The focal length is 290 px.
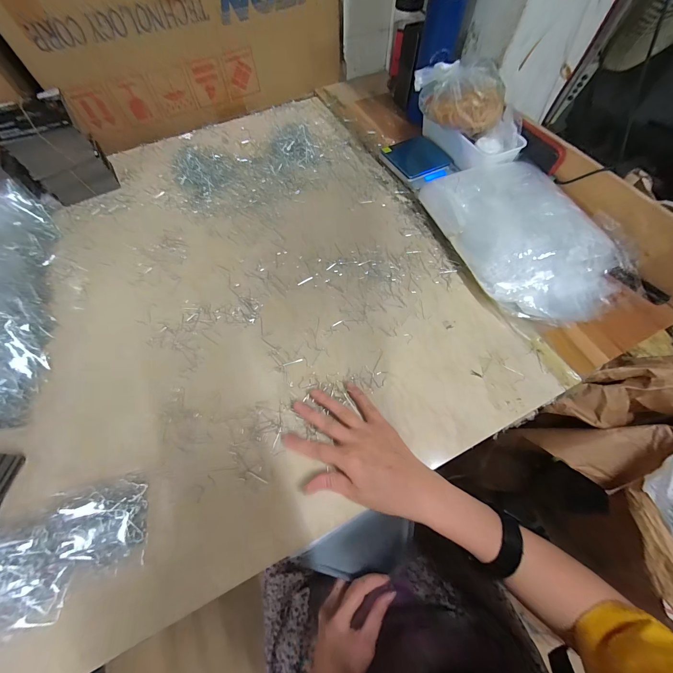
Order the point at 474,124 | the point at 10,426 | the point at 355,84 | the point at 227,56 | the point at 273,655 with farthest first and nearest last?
the point at 355,84, the point at 227,56, the point at 474,124, the point at 273,655, the point at 10,426

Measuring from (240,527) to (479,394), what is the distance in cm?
31.2

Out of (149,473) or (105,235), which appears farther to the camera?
(105,235)

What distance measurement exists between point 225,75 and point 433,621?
964mm

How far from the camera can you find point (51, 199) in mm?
506

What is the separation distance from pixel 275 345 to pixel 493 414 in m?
0.288

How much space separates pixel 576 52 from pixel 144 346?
886mm

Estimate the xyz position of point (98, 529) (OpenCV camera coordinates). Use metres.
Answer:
(-0.238, 0.194, 0.292)

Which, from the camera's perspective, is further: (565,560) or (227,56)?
(227,56)

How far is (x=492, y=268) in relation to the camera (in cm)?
41.1

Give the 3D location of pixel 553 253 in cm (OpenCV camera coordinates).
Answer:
(28.9, -11.0, 38.7)

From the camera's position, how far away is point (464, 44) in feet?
1.734

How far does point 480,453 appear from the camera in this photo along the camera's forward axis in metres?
0.629

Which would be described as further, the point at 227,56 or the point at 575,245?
the point at 227,56

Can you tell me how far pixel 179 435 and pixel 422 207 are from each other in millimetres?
504

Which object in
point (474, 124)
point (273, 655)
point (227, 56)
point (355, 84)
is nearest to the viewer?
point (273, 655)

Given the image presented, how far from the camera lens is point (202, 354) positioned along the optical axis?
39.0 centimetres

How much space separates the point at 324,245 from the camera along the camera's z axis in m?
0.477

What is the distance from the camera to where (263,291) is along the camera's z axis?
1.428 ft

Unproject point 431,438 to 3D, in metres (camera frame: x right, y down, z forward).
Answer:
(0.111, 0.120, 0.343)

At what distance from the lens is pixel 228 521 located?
0.995 ft

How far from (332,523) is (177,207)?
0.551 metres

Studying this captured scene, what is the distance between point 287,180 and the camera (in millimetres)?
546
